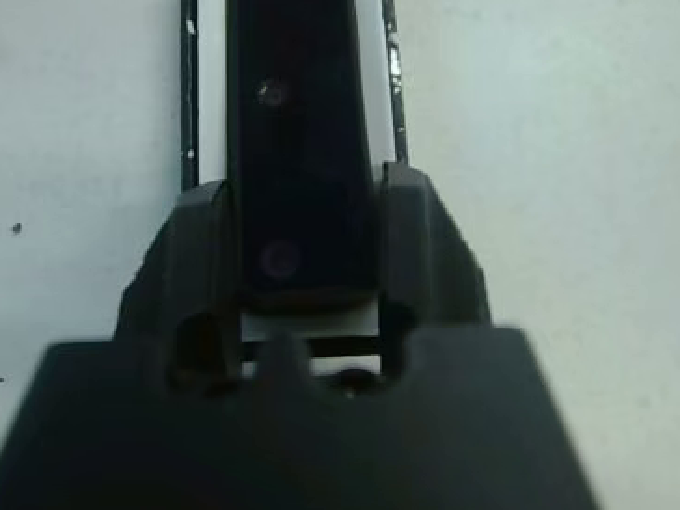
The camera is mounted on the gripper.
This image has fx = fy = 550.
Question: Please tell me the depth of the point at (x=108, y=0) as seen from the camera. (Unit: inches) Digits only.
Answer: 5.7

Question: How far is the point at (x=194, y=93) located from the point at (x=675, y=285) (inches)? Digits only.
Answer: 4.8

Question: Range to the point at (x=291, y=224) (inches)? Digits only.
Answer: 4.4

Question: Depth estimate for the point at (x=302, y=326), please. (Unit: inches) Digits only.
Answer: 4.5

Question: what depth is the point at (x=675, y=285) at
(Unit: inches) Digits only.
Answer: 5.5

